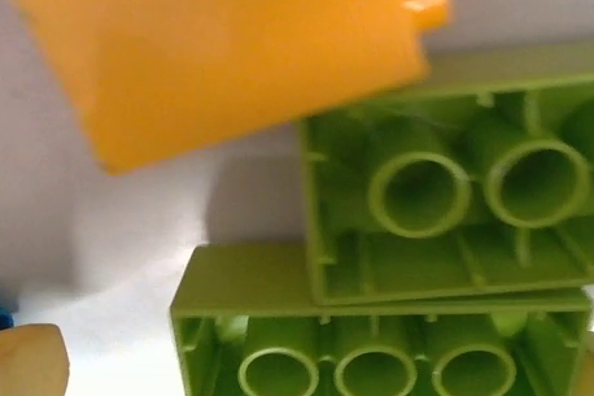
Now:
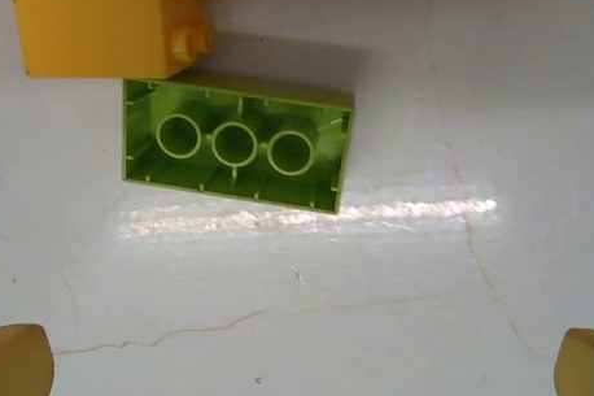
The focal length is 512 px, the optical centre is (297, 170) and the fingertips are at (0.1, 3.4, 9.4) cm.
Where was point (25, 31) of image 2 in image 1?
[79, 80]
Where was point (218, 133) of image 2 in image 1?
[502, 171]
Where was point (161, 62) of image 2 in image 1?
[412, 51]
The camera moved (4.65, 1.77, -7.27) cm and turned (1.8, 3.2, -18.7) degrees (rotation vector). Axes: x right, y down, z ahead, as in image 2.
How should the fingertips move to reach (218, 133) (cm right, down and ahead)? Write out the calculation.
Match in image 1: (502, 171)
Lens distortion: small
Without the rotation = (502, 171) rotated by (-1.8, -3.2, 18.7) degrees = (457, 247)
Parallax in x = 457 - 218 = 239 px
Pixels from centre = 457 - 297 = 160 px
Depth = (focal length · move right - pixels from centre · move ahead) / parallax = (512 · 4.65 - 160 · (-7.27)) / 239 = (2380.8 - (-1163.2)) / 239 = 3544 / 239 = 14.8 cm
Right of the camera = (x - centre x) · depth / focal length = (218 - 297) · 14.8 / 512 = -2.3 cm
Down from the camera = (y - centre y) · depth / focal length = (133 - 170) · 14.8 / 512 = -1.1 cm
From the fingertips = (right, down, depth) - fingertips = (-2.3, -1.1, 14.8) - (0.1, 3.4, 9.4) = (-2.4, -4.5, 5.4) cm
Would the fingertips close on that exact spot? no
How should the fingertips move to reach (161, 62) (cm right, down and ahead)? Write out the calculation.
Match in image 1: (412, 51)
Lens distortion: small
Without the rotation = (412, 51) rotated by (-1.8, -3.2, 18.7) degrees = (411, 107)
Parallax in x = 411 - 161 = 250 px
Pixels from centre = 411 - 297 = 114 px
Depth = (focal length · move right - pixels from centre · move ahead) / parallax = (512 · 4.65 - 114 · (-7.27)) / 250 = (2380.8 - (-828.78)) / 250 = 3209.58 / 250 = 12.8 cm
Right of the camera = (x - centre x) · depth / focal length = (161 - 297) · 12.8 / 512 = -3.4 cm
Down from the camera = (y - centre y) · depth / focal length = (62 - 170) · 12.8 / 512 = -2.7 cm
From the fingertips = (right, down, depth) - fingertips = (-3.4, -2.7, 12.8) - (0.1, 3.4, 9.4) = (-3.5, -6.1, 3.4) cm
Would the fingertips close on that exact spot? no
